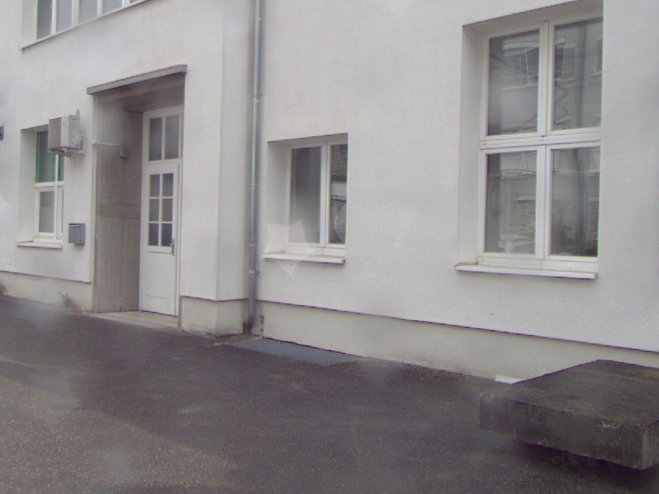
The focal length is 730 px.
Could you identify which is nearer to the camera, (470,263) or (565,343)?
(565,343)

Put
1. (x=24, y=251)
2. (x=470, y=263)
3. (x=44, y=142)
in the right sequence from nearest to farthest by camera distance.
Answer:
(x=470, y=263), (x=44, y=142), (x=24, y=251)

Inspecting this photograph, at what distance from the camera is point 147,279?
11766mm

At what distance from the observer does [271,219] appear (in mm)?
9786

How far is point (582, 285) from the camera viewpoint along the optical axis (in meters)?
7.05

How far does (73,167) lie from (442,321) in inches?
271

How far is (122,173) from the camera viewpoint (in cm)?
1170

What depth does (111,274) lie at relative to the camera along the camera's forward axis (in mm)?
11641

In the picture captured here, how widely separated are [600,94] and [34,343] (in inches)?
256

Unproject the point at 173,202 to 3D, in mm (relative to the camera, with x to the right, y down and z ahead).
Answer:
(-2471, -663, 11283)

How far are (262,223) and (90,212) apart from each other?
11.4ft

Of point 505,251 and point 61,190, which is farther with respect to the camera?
point 61,190

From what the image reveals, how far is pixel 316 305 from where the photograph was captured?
907cm

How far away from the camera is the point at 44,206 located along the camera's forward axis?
13.6 meters

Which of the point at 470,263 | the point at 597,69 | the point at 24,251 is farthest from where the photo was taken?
the point at 24,251

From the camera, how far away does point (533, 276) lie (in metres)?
7.31

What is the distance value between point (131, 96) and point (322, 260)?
177 inches

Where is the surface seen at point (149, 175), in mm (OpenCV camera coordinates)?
(-3027, -1151, 11968)

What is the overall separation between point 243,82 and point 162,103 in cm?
235

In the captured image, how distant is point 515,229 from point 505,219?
1.06 ft

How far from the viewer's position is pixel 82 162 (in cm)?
1150

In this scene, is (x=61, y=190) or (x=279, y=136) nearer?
(x=279, y=136)

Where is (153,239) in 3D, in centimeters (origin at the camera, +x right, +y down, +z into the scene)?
(-289, -10, 1167)
